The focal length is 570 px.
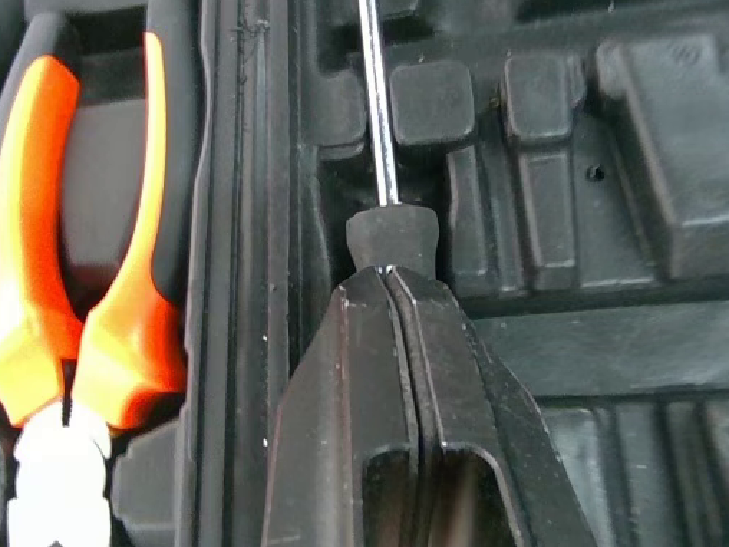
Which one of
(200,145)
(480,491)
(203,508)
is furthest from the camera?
(200,145)

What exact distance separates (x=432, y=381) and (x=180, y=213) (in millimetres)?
64

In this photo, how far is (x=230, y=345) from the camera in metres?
0.104

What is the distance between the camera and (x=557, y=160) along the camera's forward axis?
111 mm

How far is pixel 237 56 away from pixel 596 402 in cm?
10.1

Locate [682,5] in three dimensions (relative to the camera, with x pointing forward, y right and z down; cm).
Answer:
(13.1, 7.3, -6.2)

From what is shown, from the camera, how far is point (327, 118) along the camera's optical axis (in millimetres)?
121

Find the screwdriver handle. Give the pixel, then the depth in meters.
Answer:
(385, 237), 0.133 meters

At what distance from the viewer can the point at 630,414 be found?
0.107 meters

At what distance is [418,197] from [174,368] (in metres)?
0.060

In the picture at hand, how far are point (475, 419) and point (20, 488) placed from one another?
90 mm

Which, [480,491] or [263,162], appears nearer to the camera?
[480,491]

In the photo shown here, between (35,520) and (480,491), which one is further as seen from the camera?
(35,520)

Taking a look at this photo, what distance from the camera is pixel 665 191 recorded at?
10.4 cm

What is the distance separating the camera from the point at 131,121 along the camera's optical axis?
13.2cm

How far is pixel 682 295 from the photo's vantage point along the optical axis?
110 mm

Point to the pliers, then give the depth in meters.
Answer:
[32,220], 0.123 meters

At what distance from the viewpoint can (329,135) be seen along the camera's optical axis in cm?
12.0

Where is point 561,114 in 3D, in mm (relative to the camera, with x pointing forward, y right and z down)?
(111, 38, -31)
